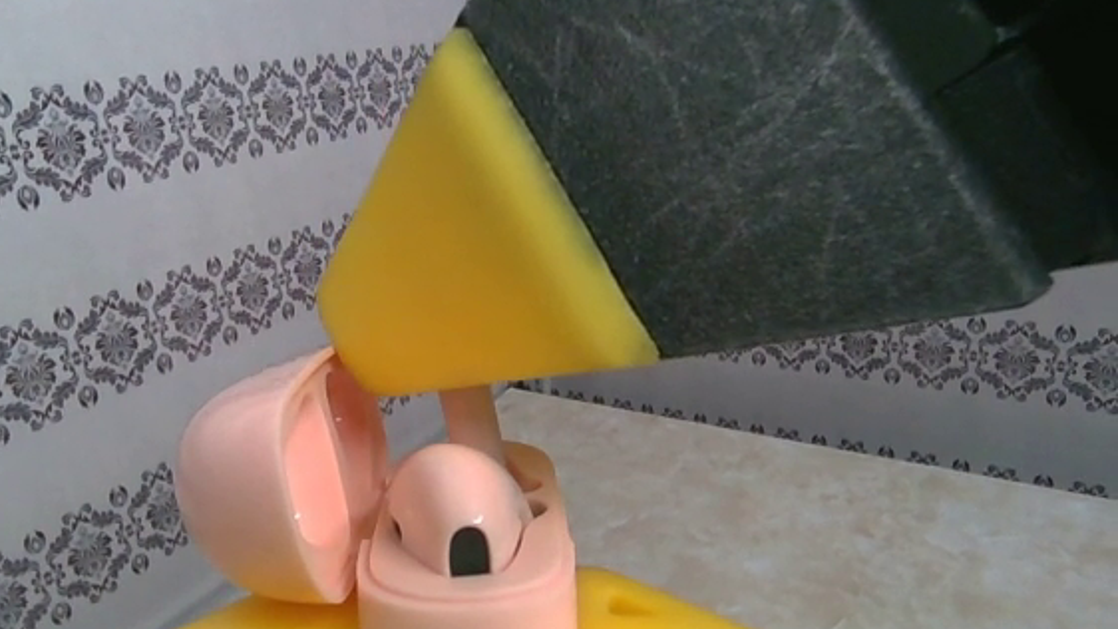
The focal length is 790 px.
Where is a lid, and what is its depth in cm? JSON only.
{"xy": [285, 456], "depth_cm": 6.9}
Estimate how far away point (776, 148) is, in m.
0.065
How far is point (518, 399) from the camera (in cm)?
84.6
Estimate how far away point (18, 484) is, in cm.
48.9
